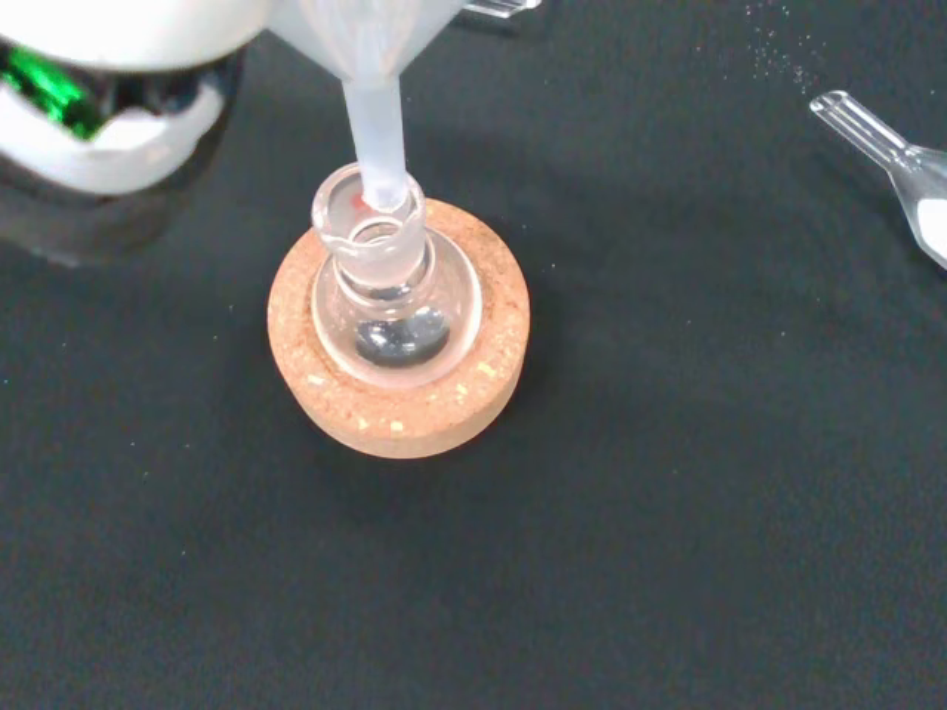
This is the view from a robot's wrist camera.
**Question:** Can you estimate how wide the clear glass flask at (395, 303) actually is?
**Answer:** about 4.7 cm

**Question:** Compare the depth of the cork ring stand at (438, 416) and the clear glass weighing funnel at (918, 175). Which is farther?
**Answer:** the clear glass weighing funnel

